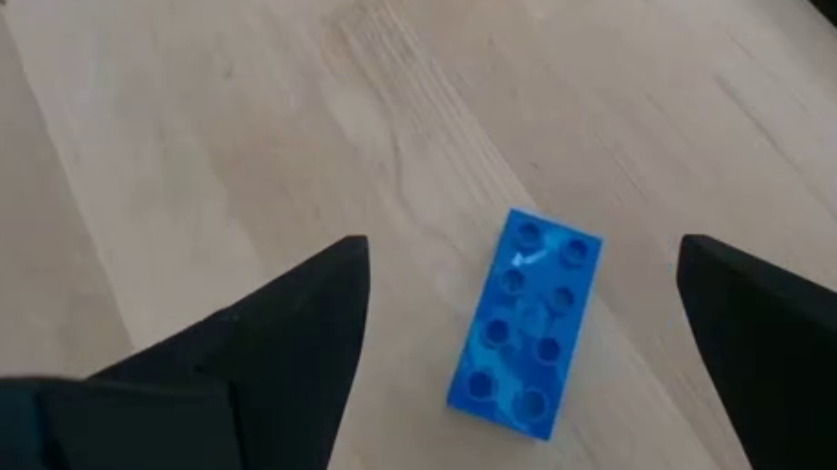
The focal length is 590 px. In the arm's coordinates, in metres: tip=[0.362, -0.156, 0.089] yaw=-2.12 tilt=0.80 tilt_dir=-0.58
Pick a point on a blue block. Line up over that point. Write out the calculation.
Blue block: at (523, 318)
Going straight down, the gripper lands at: (496, 325)
Error right in the picture ≈ 0.009 m
Error up in the picture ≈ 0.003 m
Picture right, in the arm's axes = (cos(yaw), sin(yaw)) = (cos(-2.12), sin(-2.12)) = (-0.522, -0.853)
Picture up, in the arm's axes = (-sin(yaw), cos(yaw)) = (0.853, -0.522)
Move = error right × picture right + error up × picture up = 0.009 × (-0.522, -0.853) + 0.003 × (0.853, -0.522) = (-0.002, -0.009) m
Target = tip + move = (0.362, -0.156) + (-0.002, -0.009) = (0.360, -0.165) m
Distance to move = √((-0.002)² + (-0.009)²) = 0.009 m
Lined up before the move (within 0.02 m)? 0.009 < 0.02, so yes
